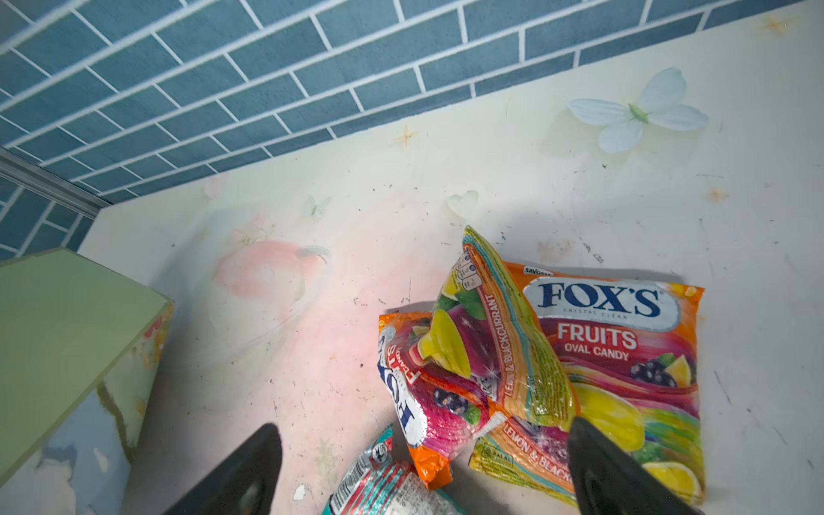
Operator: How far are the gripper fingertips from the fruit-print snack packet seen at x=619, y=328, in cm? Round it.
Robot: Close to 16 cm.
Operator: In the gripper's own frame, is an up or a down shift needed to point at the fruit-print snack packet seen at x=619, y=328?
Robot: It's down in the gripper's frame.
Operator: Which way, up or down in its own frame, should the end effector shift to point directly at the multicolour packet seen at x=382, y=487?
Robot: You'd move down.
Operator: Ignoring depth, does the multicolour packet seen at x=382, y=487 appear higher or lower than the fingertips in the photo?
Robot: In the photo, the multicolour packet seen at x=382, y=487 appears lower than the fingertips.
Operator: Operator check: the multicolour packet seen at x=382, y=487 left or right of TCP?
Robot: Going by the photo, left.
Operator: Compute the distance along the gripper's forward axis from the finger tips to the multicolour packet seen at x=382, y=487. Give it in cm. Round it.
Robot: About 5 cm, forward only.
